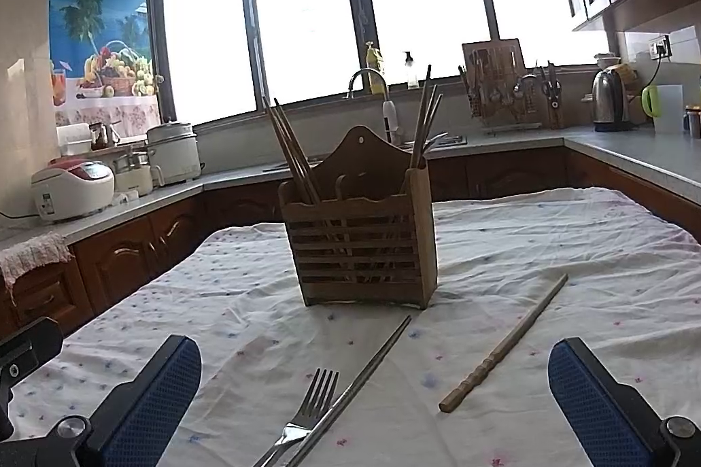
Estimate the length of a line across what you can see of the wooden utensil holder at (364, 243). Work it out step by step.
Physical size ≈ 18.7 cm
Opposite edges: (348, 133), (366, 300)
Size in pixels = √((366 - 348)² + (300 - 133)²) = 168 px
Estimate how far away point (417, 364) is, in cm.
31.7
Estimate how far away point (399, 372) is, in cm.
31.0
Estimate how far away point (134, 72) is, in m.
2.107
